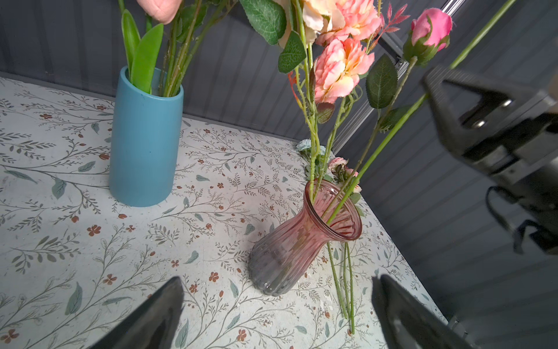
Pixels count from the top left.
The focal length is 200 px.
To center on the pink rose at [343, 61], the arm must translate right.
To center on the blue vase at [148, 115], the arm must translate left.
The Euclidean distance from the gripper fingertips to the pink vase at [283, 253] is 23.0 cm.
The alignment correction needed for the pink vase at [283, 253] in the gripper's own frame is 1.0 cm right and 15.9 cm down.
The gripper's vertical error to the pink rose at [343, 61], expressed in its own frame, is 9.6 cm up.
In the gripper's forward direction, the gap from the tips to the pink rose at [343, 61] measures 18.6 cm.
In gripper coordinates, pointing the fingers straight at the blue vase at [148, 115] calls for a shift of 16.3 cm left and 4.0 cm up.
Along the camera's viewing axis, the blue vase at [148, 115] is 24.8 cm out.
